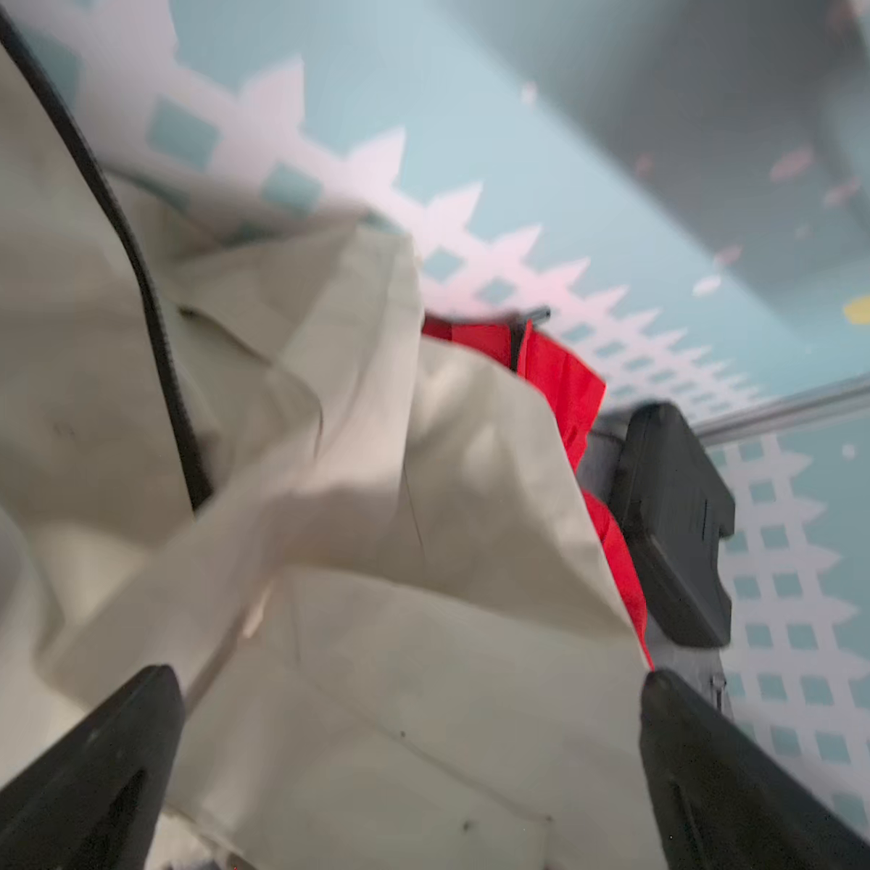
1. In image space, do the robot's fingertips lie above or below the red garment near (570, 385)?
below
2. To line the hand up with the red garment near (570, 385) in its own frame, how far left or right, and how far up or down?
right by 148 mm, down by 81 mm
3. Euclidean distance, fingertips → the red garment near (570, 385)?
379 mm
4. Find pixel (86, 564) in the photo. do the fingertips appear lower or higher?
lower
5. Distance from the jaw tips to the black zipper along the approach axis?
134 mm
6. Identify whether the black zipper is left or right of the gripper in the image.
left
